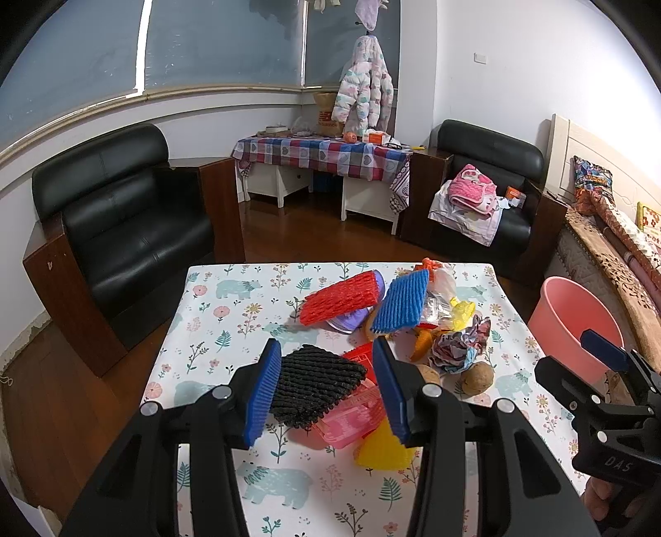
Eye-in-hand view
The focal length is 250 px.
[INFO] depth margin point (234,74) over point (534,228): 12.8 inches
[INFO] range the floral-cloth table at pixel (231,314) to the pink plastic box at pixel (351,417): 7.9 inches
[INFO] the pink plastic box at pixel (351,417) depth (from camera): 7.8 inches
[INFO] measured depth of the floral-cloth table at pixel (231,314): 12.3 inches
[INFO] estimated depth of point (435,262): 13.8 inches
